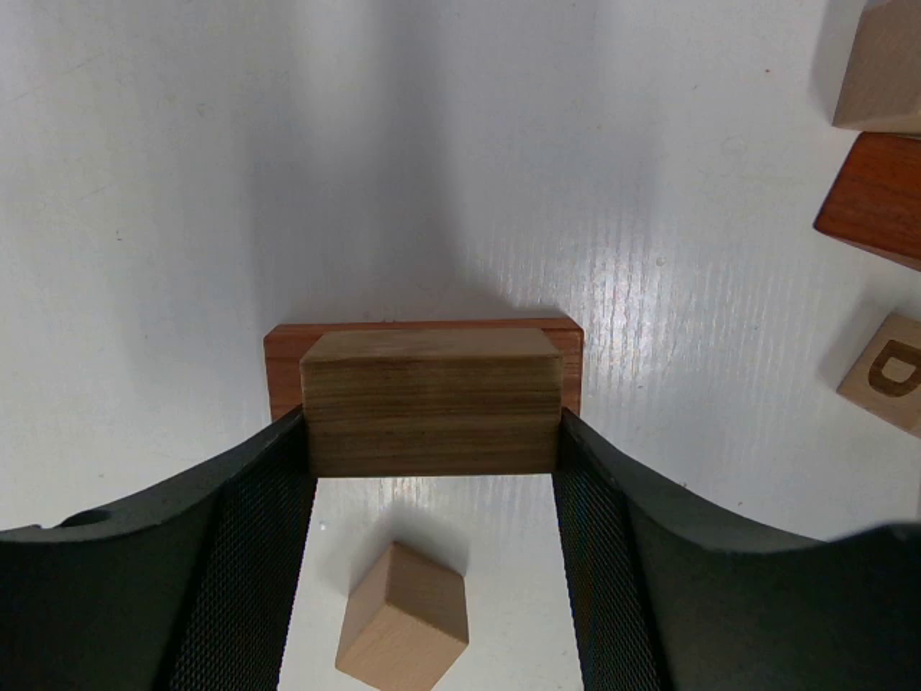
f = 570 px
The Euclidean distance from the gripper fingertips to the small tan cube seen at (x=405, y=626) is 67 mm.
